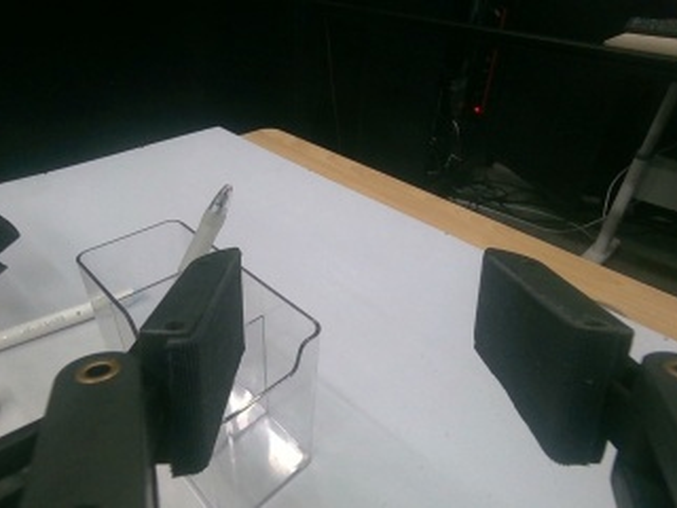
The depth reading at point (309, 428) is twenty-four centimetres.
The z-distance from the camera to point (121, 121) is one hundred one centimetres.
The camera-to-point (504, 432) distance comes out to twenty-nine centimetres.
